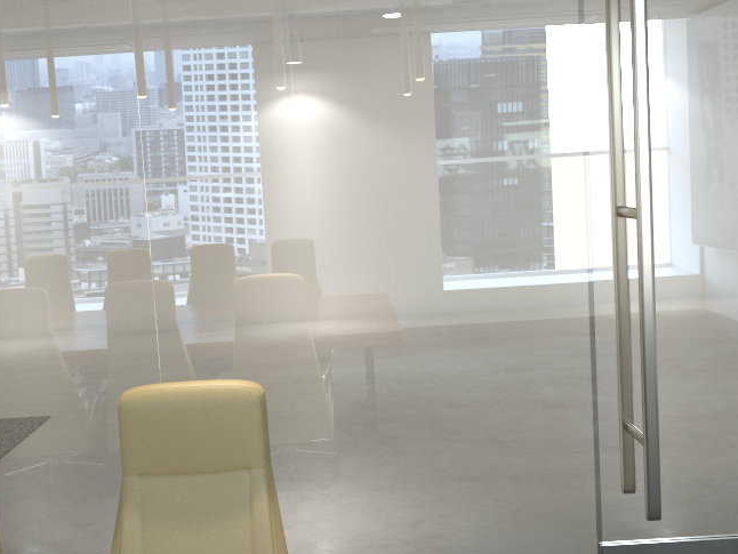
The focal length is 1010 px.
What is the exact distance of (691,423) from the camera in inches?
187

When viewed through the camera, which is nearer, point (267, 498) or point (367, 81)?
point (267, 498)

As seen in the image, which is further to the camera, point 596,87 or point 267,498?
point 596,87

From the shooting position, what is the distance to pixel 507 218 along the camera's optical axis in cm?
460

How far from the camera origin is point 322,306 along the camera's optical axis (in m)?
4.61

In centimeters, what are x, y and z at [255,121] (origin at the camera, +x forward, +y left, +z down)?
(452, 51, -70)

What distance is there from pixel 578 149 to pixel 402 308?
1066 mm

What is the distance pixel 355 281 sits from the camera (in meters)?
4.61

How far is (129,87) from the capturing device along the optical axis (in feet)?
14.7

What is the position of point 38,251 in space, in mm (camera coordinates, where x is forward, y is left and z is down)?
(4550, 1502, -114)

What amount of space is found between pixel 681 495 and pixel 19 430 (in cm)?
309

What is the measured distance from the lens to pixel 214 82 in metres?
4.50

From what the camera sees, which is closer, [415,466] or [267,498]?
[267,498]

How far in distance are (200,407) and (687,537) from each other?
2874mm

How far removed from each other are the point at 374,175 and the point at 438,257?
47 cm

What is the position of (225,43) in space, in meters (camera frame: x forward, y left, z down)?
(4.49, 0.64, -1.04)

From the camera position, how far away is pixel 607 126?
4.61 meters

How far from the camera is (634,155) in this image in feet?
14.5

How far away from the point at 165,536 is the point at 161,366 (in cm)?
179

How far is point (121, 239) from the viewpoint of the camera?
179 inches

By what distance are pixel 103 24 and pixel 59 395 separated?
169 centimetres
